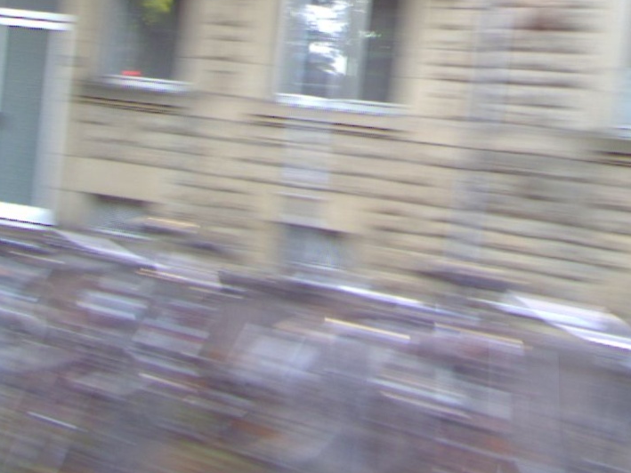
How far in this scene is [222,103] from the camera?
882 centimetres

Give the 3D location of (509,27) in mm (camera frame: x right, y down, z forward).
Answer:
(1670, -1736, 7332)

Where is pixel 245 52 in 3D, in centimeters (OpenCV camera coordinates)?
(-67, -175, 876)

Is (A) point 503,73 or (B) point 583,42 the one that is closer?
(B) point 583,42

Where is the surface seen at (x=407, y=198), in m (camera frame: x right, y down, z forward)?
(0.85, -0.34, 7.98)

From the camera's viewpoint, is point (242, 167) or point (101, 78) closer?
point (242, 167)

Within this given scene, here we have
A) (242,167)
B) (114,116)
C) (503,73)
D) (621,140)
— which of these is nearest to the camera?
(621,140)

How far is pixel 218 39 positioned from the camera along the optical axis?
888 cm

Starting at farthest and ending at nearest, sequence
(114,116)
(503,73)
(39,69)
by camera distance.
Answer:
(39,69), (114,116), (503,73)

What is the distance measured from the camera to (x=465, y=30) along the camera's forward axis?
7.72 meters

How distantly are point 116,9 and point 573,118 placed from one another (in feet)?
17.2

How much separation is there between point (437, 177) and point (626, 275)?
1944 mm

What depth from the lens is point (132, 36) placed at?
10226 mm

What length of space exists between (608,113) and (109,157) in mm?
5133

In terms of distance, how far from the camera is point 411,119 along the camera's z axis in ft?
26.2

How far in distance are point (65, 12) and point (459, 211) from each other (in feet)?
15.9

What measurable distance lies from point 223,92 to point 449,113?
2352 mm

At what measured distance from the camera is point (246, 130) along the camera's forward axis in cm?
869

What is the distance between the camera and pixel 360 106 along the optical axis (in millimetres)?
8503

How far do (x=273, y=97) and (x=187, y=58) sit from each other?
0.98 meters

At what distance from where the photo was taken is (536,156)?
7.19 m

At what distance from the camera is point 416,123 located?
795cm

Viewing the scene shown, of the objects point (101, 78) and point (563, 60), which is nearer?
point (563, 60)
